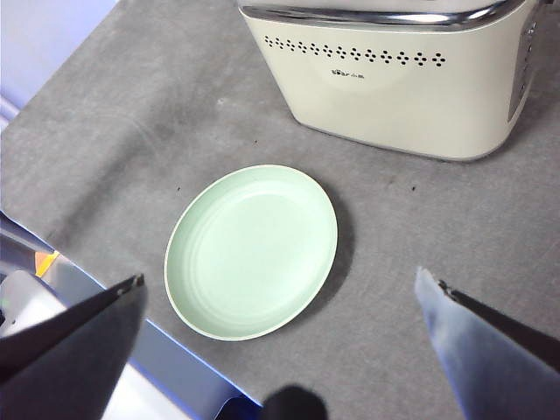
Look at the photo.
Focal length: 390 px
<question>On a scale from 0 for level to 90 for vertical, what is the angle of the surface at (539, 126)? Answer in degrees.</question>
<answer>roughly 0°</answer>
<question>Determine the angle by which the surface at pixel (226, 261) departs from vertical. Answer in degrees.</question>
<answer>roughly 89°</answer>
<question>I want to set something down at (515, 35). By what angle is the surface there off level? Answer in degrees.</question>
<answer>roughly 89°</answer>
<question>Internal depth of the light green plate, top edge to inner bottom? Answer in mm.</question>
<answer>roughly 22 mm</answer>
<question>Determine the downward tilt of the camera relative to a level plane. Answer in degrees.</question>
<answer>roughly 54°</answer>
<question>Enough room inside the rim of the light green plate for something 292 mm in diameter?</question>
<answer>no</answer>
